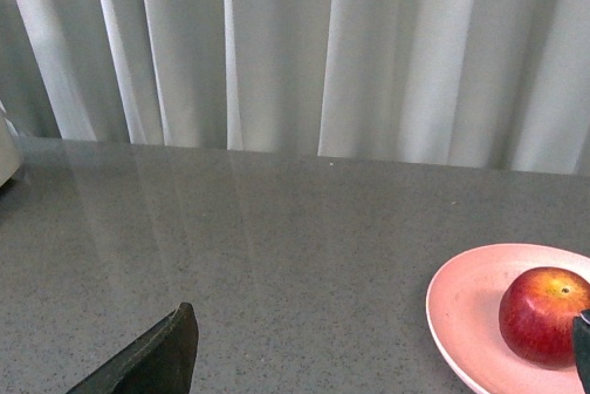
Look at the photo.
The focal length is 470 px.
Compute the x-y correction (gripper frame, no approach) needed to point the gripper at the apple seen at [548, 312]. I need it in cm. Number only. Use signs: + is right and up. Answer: [15.3, -16.6]
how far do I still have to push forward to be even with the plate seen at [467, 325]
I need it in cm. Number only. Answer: 24.6
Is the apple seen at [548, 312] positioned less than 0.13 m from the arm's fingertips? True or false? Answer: false
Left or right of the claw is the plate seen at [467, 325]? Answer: right
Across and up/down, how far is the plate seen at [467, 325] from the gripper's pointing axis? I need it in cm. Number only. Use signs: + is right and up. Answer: [11.1, -22.4]
